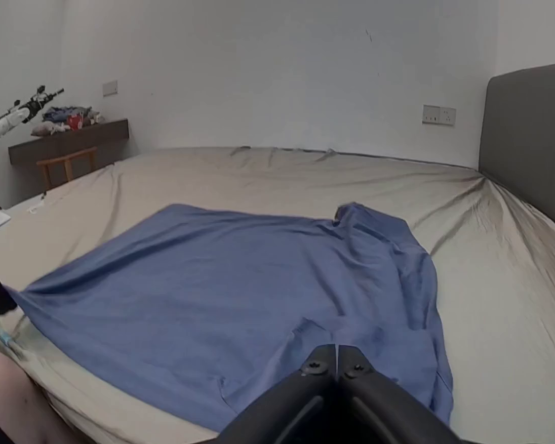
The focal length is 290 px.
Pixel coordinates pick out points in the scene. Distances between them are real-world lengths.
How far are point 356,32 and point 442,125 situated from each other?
64.7 cm

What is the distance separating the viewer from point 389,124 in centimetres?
132.8

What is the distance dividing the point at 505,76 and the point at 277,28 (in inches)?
45.43

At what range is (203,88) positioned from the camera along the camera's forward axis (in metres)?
1.570

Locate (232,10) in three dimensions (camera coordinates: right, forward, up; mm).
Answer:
(-314, 1347, 1175)

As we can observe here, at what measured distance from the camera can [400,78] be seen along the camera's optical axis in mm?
1221

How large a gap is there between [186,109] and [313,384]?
1.833 metres

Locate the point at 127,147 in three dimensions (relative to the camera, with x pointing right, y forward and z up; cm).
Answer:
(-111.2, 190.9, 53.3)

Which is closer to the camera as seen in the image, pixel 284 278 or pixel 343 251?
pixel 284 278

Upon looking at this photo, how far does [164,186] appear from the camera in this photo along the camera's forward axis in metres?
0.953

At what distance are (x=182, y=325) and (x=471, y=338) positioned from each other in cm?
35.8

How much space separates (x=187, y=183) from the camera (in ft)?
3.203

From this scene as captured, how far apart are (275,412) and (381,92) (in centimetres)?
149.3

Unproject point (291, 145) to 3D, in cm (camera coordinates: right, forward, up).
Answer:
(6.8, 153.6, 41.9)

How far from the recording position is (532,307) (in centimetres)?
29.1

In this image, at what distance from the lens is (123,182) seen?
41.46 inches

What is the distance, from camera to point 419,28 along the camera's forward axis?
1090 mm

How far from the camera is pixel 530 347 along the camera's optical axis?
23.1cm

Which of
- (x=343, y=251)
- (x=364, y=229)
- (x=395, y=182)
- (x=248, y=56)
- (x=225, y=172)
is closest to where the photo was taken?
(x=343, y=251)

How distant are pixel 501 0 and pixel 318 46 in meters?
1.023

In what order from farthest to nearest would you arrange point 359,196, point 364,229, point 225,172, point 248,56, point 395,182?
point 248,56 > point 225,172 > point 395,182 > point 359,196 > point 364,229

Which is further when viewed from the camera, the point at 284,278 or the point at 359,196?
the point at 359,196

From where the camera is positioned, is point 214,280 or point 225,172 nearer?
point 214,280
